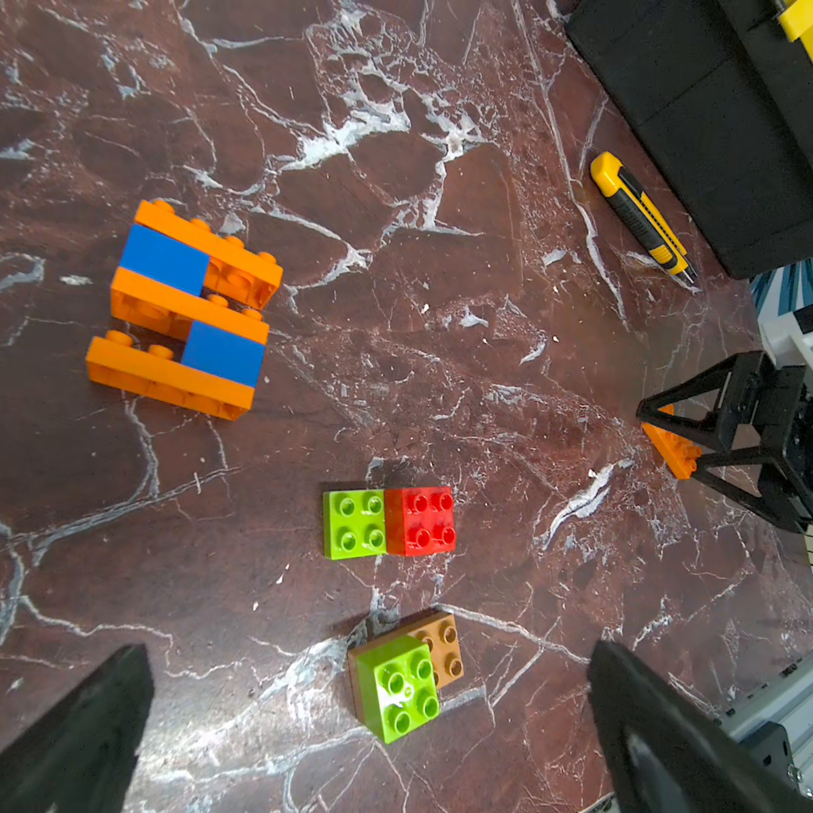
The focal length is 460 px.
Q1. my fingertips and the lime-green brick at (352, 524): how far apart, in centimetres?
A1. 14.0 centimetres from the fingertips.

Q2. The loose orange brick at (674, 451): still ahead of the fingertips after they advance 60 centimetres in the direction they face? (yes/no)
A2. No

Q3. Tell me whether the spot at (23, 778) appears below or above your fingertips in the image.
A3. In the image, the spot at (23, 778) is below the fingertips.

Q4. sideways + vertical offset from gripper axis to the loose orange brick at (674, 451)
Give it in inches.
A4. It's 10.4 inches to the right and 4.8 inches down in the gripper's frame.

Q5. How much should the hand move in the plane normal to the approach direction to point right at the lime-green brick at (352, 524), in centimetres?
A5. The sideways and vertical offset from the gripper's axis to the lime-green brick at (352, 524) is 0.7 centimetres to the left and 7.0 centimetres down.

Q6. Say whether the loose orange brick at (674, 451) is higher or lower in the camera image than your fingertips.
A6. In the camera image, the loose orange brick at (674, 451) appears higher than the fingertips.

